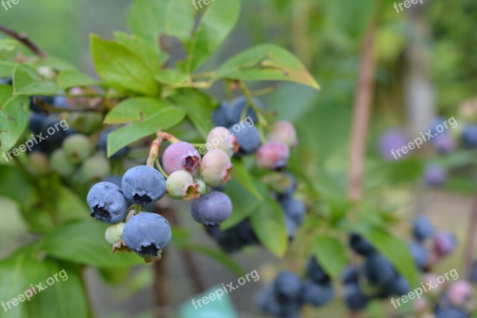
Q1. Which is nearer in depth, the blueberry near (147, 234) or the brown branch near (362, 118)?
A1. blueberry

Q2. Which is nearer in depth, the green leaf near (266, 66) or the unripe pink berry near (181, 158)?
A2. unripe pink berry

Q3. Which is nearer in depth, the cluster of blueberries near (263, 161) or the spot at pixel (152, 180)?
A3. spot at pixel (152, 180)

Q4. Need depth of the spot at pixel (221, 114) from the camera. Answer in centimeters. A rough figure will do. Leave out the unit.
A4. 29

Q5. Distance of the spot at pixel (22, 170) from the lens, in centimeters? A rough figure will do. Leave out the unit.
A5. 31

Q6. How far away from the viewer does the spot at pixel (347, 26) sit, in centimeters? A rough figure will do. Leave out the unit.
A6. 43

